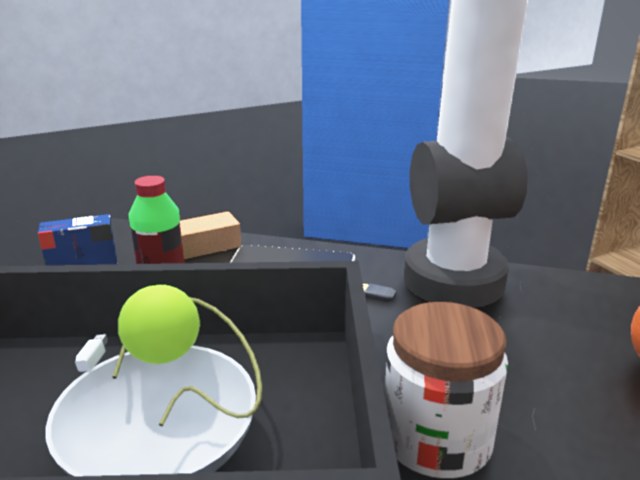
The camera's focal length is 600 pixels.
the jar at (445, 388) depth value: 15.3 inches
the plug at (379, 292) camera depth: 25.3 inches
farther from viewpoint the bowl at (134, 407) vs the surface at (60, 237): the surface at (60, 237)
range delta the surface at (596, 19) minus the surface at (147, 203): 172.2 inches
the surface at (634, 82) camera range: 49.0 inches
